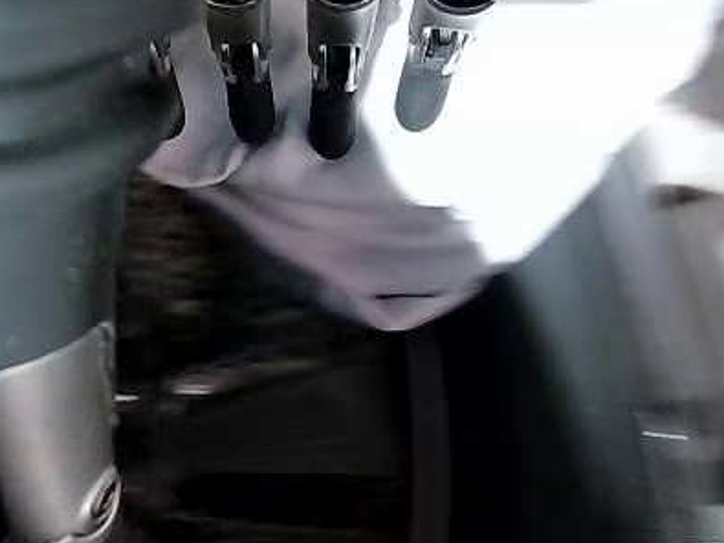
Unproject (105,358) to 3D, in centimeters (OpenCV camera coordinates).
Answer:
(-3.4, 1.2, 7.3)

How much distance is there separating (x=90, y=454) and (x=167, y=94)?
0.050 metres

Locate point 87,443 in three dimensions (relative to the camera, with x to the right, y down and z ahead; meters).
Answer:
(-0.037, 0.024, 0.074)

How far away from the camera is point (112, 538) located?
85 mm

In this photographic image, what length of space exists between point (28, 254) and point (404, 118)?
0.117m

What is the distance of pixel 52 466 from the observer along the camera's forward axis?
0.071m

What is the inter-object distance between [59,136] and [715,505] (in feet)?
0.589

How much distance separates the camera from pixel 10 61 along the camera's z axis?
4.2 cm

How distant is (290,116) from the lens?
0.544ft

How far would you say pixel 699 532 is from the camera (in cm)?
16.0

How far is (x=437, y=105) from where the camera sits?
14.8 centimetres

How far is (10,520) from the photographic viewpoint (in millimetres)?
72

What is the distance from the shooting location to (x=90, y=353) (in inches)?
2.71

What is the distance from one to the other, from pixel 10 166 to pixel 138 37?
0.053 ft

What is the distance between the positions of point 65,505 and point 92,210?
0.149 feet

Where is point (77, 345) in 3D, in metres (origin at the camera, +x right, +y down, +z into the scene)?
(-0.035, 0.009, 0.066)

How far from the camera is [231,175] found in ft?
0.549
